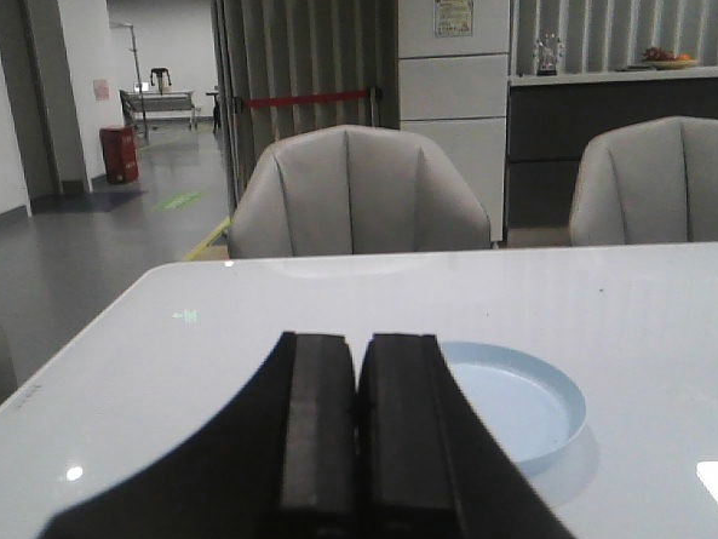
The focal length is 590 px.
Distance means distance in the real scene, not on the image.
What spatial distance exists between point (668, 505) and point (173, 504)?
407 mm

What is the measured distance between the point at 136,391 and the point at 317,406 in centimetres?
52.8

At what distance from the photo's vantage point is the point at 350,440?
85 mm

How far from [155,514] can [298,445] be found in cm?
2.2

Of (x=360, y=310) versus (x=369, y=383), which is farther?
(x=360, y=310)

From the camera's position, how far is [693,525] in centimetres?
37.0

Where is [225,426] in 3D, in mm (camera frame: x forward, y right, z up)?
(83, -18, -22)

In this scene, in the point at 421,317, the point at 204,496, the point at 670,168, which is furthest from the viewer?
the point at 670,168

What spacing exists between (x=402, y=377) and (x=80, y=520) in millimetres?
51

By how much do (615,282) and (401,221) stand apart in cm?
48.0

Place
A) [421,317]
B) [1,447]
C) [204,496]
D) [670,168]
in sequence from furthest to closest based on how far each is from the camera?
[670,168] > [421,317] > [1,447] > [204,496]

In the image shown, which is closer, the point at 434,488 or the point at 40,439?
the point at 434,488

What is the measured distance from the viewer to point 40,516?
41.3cm

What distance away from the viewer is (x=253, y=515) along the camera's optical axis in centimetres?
6.6

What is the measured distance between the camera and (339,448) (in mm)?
83

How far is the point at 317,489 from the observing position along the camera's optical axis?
0.07m

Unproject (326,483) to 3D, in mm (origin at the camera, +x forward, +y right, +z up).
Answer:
(76, -4, -27)

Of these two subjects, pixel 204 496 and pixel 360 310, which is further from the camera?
pixel 360 310

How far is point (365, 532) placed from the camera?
0.07 meters

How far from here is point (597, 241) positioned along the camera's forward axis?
1.00 meters

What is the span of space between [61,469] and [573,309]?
533mm

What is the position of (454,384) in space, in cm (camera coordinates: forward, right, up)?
(9.8, 1.6, -1.9)

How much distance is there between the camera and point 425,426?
8.6 centimetres
